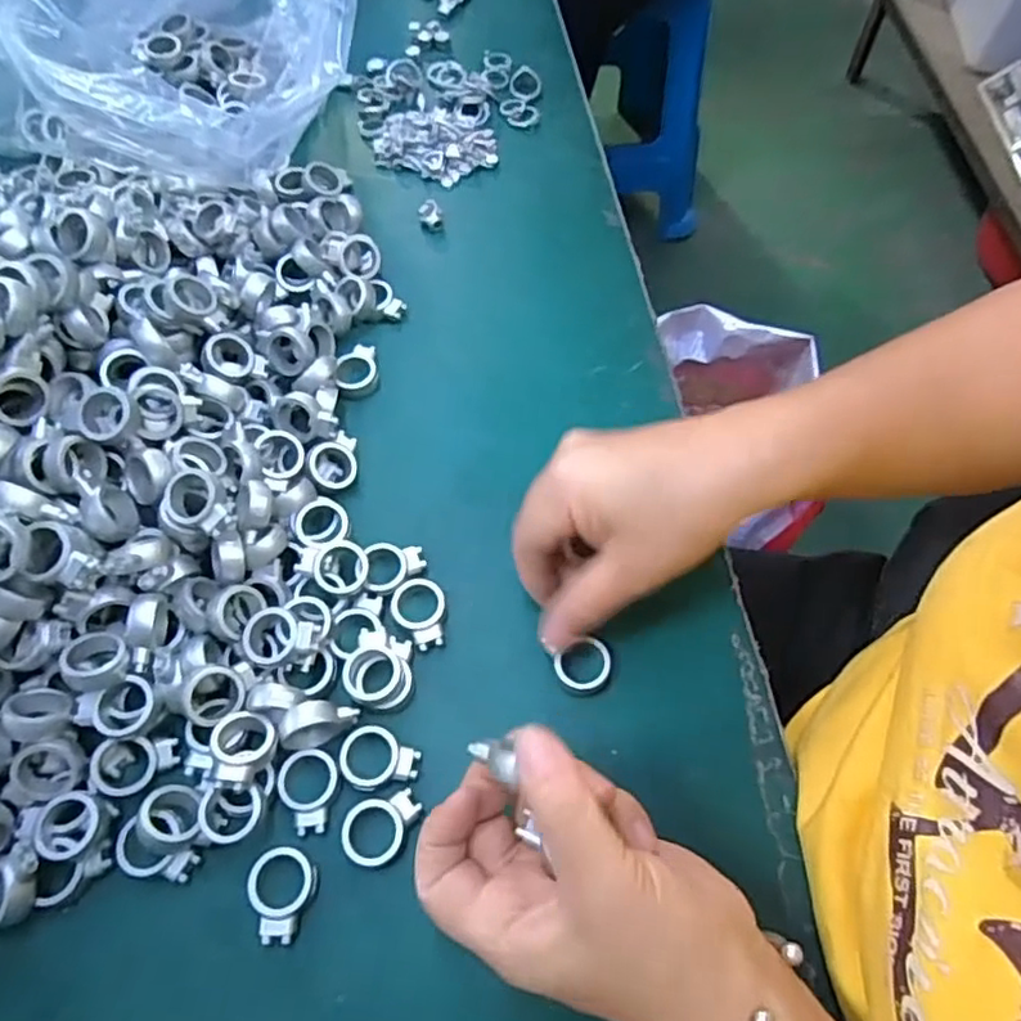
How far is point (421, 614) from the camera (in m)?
0.350
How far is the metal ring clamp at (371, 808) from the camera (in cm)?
30.8
